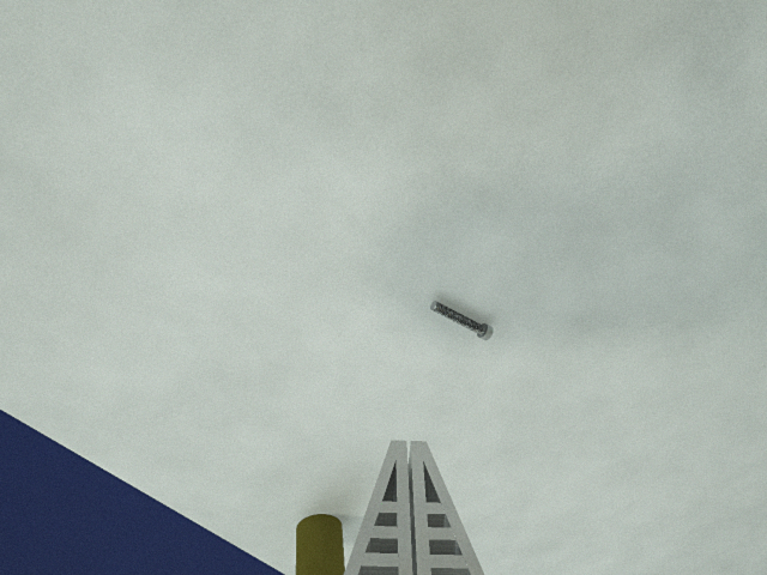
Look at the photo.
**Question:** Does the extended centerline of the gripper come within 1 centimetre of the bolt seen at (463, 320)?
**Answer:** Nope

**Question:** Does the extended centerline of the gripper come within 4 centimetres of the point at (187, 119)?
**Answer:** Nope

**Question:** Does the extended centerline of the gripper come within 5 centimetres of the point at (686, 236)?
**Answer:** Nope

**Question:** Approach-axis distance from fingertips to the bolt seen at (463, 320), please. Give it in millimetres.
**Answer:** 76 millimetres

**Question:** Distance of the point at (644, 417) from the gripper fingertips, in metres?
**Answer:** 0.17 metres

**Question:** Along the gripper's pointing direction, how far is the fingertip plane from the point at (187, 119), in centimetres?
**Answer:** 7 centimetres

